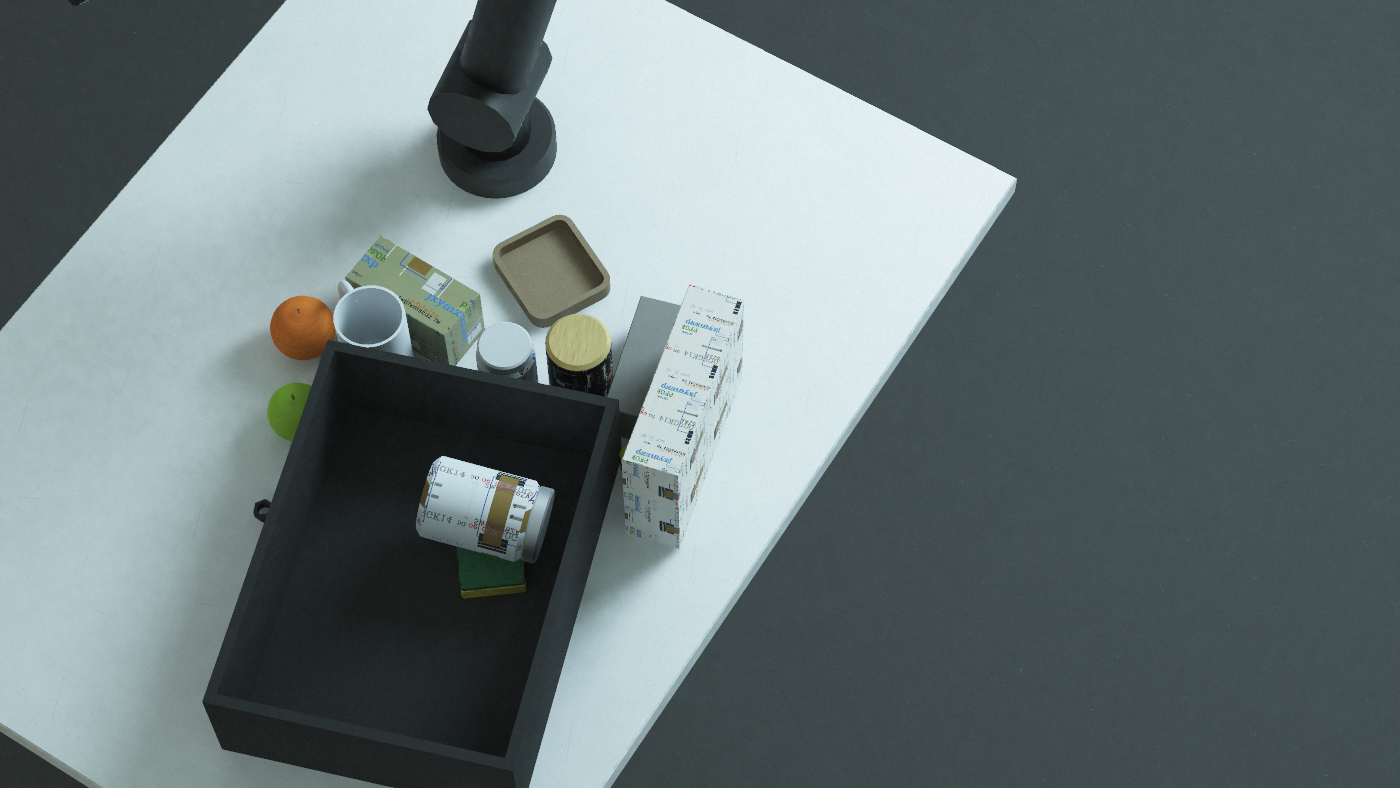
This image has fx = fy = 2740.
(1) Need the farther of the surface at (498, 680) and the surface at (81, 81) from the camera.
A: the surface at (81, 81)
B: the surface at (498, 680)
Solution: A: the surface at (81, 81)
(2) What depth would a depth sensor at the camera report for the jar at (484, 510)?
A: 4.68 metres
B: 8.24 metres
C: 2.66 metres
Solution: C: 2.66 metres
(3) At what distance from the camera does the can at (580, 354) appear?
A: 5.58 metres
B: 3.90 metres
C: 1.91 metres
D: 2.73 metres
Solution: D: 2.73 metres
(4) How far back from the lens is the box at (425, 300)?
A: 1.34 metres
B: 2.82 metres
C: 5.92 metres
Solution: B: 2.82 metres
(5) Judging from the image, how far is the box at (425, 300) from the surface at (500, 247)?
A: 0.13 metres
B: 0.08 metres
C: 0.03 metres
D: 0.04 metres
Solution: A: 0.13 metres
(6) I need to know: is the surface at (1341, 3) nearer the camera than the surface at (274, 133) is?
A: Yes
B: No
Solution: B: No
